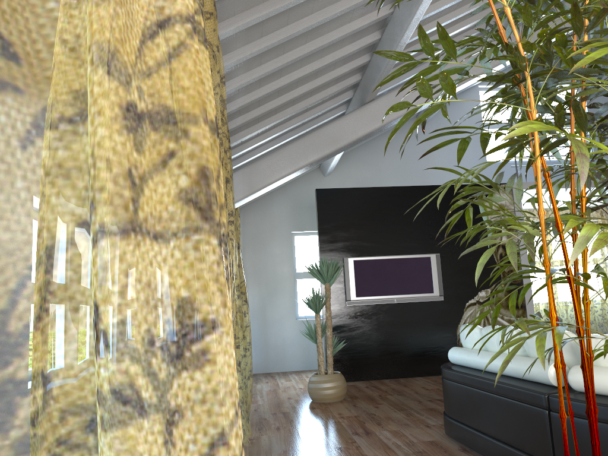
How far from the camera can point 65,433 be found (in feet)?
37.7

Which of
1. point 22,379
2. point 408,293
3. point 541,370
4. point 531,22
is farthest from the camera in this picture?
point 408,293

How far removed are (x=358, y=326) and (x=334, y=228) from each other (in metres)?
1.36

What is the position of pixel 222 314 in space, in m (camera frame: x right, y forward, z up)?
(-1.71, 11.04, -1.81)

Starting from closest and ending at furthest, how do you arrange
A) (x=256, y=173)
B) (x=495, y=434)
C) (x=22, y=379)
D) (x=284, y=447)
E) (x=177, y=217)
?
(x=495, y=434)
(x=284, y=447)
(x=256, y=173)
(x=22, y=379)
(x=177, y=217)

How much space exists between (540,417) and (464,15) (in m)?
4.24

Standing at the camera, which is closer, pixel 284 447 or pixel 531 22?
pixel 531 22

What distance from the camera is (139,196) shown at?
10965 millimetres

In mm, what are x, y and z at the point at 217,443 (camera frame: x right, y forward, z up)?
(-1850, 11197, -4590)

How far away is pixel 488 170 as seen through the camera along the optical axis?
368 inches

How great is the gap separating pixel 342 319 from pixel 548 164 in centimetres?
519

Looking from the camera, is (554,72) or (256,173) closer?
(554,72)

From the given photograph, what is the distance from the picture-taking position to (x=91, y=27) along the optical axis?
645 centimetres

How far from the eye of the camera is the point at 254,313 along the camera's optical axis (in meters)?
8.55

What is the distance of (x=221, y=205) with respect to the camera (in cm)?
1006

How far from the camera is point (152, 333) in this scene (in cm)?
1146

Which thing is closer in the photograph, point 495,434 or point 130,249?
point 495,434

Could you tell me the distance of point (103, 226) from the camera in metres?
11.7

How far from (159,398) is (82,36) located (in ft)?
26.3

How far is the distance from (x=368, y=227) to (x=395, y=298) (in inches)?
40.6

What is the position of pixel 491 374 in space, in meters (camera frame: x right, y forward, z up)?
(1.15, 3.23, -0.90)

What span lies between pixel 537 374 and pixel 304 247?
20.7ft

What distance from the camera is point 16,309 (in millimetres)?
6166
